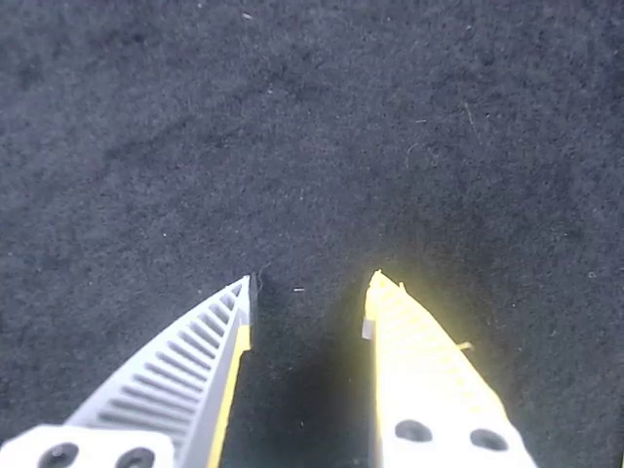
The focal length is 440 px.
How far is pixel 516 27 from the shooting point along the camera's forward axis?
12.4 centimetres

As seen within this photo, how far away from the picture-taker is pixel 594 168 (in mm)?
134

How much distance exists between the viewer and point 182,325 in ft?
0.32

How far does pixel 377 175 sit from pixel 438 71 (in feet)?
0.11

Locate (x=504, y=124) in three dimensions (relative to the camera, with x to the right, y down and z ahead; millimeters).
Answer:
(58, -30, 128)

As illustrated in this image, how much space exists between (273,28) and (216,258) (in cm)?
6.2

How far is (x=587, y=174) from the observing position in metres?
0.13

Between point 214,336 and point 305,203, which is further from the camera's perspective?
point 305,203

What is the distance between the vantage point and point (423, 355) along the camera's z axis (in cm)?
9.1

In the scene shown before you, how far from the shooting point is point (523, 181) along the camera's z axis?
131 millimetres

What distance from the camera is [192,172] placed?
0.380 feet

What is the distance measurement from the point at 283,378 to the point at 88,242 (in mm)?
65

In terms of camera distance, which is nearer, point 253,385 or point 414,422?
point 414,422

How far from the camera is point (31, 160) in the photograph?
0.11 meters

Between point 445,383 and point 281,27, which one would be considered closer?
point 445,383

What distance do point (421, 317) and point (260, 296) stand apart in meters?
0.04

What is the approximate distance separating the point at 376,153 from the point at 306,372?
6.6cm

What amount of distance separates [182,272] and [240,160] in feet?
0.11

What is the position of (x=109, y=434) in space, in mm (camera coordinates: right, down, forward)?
(-28, 30, 66)

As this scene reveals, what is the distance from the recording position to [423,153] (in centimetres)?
12.5

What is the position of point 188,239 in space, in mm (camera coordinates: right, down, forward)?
(-30, 3, 118)
